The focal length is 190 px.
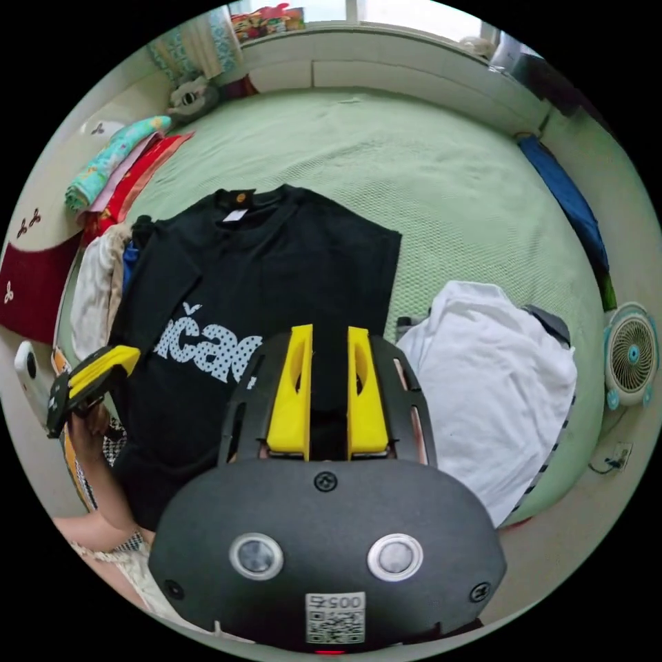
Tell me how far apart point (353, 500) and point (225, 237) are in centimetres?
37.9

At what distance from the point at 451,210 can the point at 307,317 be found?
0.337 metres

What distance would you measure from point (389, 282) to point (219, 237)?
11.79 inches

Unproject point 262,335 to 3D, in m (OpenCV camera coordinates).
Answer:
(-0.098, 0.001, 0.254)

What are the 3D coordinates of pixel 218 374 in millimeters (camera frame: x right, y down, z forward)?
(-170, 59, 253)

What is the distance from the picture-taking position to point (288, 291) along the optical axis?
0.851 ft

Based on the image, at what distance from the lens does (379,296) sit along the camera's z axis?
9.71 inches

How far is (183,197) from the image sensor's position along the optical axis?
333 millimetres

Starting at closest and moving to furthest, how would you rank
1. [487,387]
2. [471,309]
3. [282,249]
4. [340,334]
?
[487,387], [471,309], [340,334], [282,249]

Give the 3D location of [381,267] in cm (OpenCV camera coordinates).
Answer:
(6.7, -9.4, 25.4)

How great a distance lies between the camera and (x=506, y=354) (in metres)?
0.152

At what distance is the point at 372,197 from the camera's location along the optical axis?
0.291 m

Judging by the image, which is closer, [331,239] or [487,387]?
[487,387]

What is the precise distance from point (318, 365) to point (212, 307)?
0.645 ft

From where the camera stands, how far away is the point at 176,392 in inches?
10.00

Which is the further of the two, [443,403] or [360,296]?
[360,296]

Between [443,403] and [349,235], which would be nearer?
[443,403]

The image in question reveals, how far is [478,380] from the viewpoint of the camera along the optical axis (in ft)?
0.515

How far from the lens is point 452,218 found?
27.7cm

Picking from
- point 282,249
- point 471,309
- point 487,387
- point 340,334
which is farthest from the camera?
point 282,249

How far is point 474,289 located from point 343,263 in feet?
0.582

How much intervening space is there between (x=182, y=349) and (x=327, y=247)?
0.949 ft

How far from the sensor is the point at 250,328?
258 millimetres
